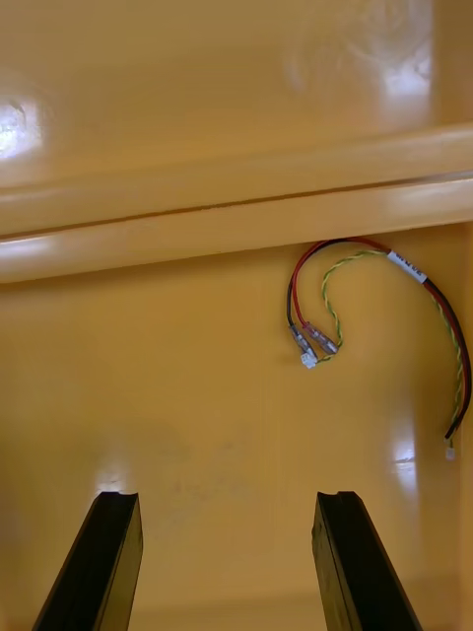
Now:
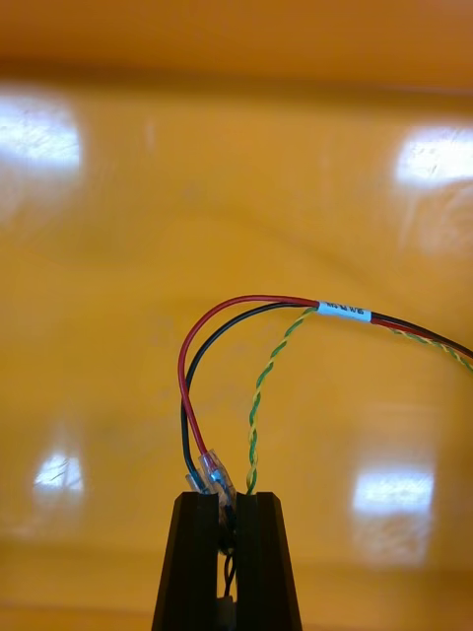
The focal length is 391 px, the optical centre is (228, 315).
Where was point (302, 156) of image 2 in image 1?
[231, 299]
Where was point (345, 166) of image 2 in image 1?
[266, 298]
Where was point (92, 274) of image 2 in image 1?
[96, 414]
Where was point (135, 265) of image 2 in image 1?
[126, 401]
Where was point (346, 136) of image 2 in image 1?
[261, 277]
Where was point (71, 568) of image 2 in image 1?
[131, 628]
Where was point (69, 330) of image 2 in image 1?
[89, 456]
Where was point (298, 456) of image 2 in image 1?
[285, 511]
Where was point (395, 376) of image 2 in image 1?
[345, 438]
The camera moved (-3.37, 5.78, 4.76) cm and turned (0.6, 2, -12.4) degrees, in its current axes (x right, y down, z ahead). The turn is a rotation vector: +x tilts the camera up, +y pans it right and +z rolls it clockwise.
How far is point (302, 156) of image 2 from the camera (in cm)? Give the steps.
Match in image 1: (231, 299)
Lens distortion: small
Corrected for the turn = (231, 299) rotated by (-0.6, -2, 12.4) degrees = (220, 303)
Shift in y = 303 - 156 = 147 px
Pixels from centre = 303 - 315 = -12 px
Depth = (focal length × move down - pixels from centre × move ahead) / shift = (391 × 5.78 - (-12) × 4.76) / 147 = (2259.98 - (-57.12)) / 147 = 2317.1 / 147 = 15.8 cm
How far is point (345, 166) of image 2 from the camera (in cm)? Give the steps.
Match in image 1: (266, 298)
Lens distortion: small
Corrected for the turn = (266, 298) rotated by (-0.6, -2, 12.4) degrees = (255, 309)
Shift in y = 309 - 166 = 143 px
Pixels from centre = 309 - 315 = -6 px
Depth = (focal length × move down - pixels from centre × move ahead) / shift = (391 × 5.78 - (-6) × 4.76) / 143 = (2259.98 - (-28.56)) / 143 = 2288.54 / 143 = 16.0 cm
